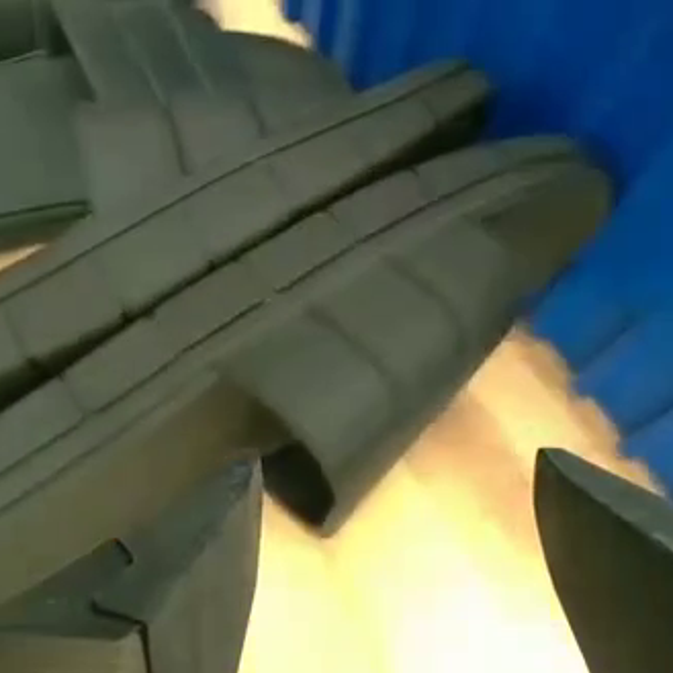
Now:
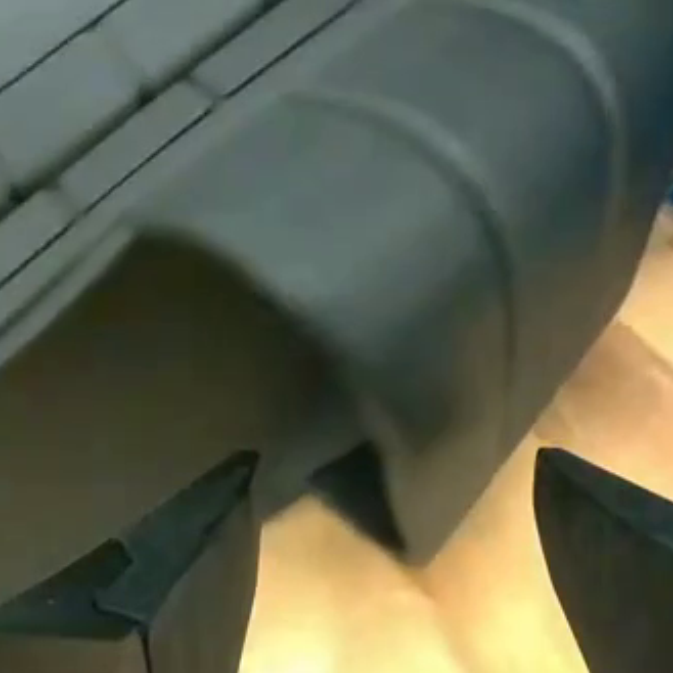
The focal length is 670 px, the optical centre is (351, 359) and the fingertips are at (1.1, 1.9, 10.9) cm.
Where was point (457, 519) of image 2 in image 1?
[352, 510]
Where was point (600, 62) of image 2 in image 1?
[467, 303]
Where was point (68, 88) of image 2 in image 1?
[161, 251]
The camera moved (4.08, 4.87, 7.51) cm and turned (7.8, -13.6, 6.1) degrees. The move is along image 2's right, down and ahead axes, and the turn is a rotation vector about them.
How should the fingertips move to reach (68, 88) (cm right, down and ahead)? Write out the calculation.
Match in image 1: (161, 251)
Lens distortion: small
Corrected for the turn = (161, 251) rotated by (-7.8, 13.6, -6.1) degrees = (321, 357)
Shift in y = 357 - 88 = 269 px
Pixels from centre = 357 - 359 = -2 px
Depth = (focal length · move down - pixels from centre · move ahead) / shift = (670 · 4.87 - (-2) · 7.51) / 269 = (3262.9 - (-15.02)) / 269 = 3277.92 / 269 = 12.2 cm
Right of the camera = (x - centre x) · depth / focal length = (68 - 351) · 12.2 / 670 = -5.2 cm
Down from the camera = (y - centre y) · depth / focal length = (88 - 359) · 12.2 / 670 = -4.9 cm
From the fingertips = (right, down, depth) - fingertips = (-5.2, -4.9, 12.2) - (1.1, 1.9, 10.9) = (-6.3, -6.8, 1.3) cm
If I closed now, would that point be between the fingertips? no
